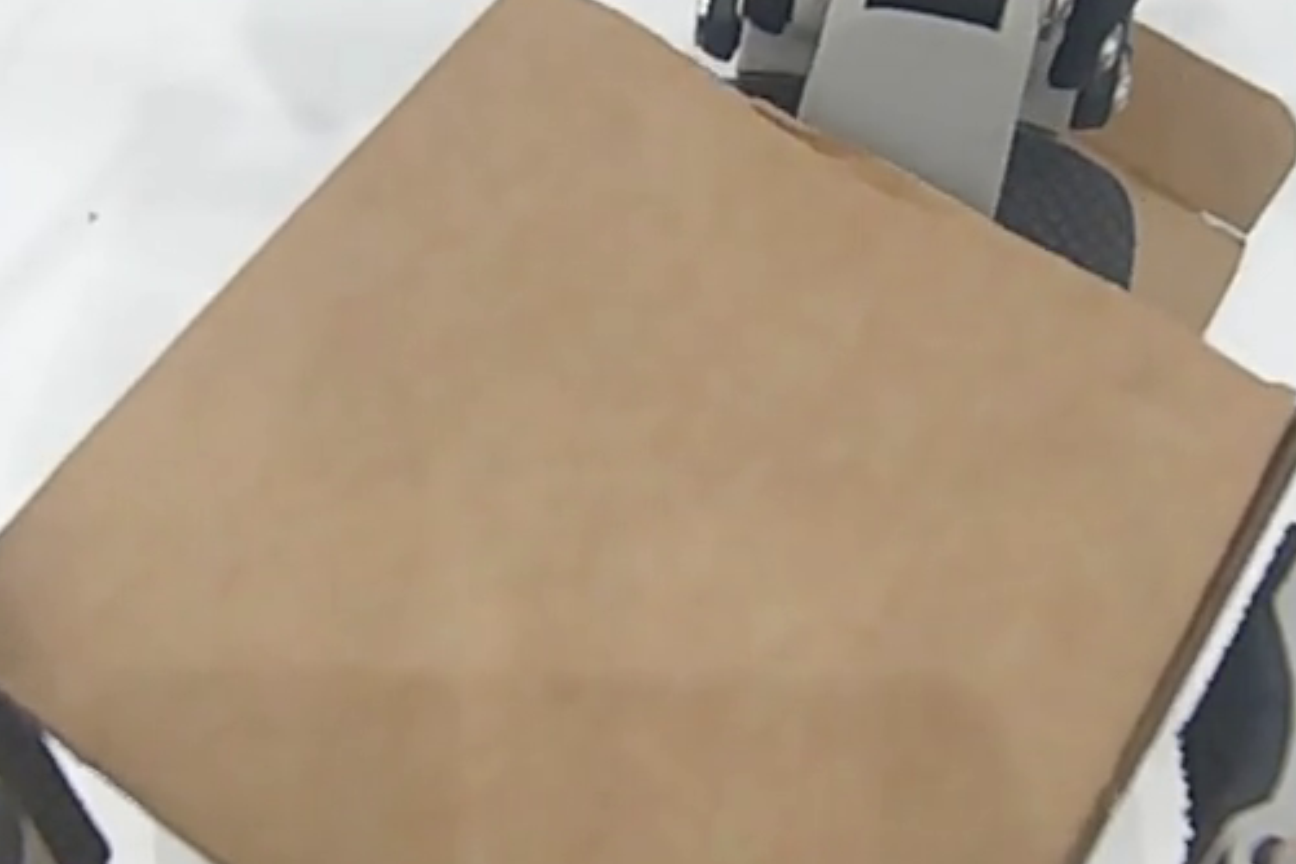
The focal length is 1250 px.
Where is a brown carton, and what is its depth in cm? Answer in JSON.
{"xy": [650, 575], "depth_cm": 9.6}
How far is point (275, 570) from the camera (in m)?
0.096
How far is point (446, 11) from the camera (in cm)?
21.9
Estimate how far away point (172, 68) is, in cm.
21.3
